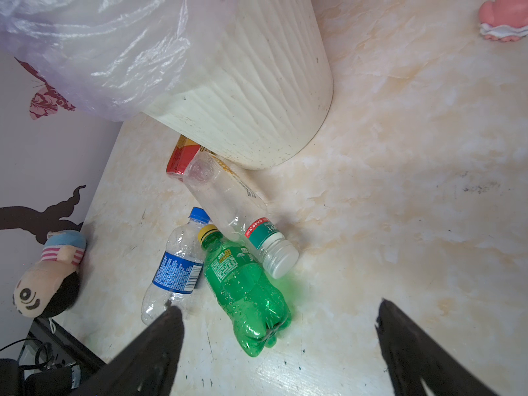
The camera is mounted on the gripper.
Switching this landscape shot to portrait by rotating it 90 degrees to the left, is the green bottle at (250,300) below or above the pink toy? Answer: Below.
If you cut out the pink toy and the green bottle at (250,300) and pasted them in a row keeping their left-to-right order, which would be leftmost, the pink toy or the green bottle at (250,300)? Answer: The green bottle.
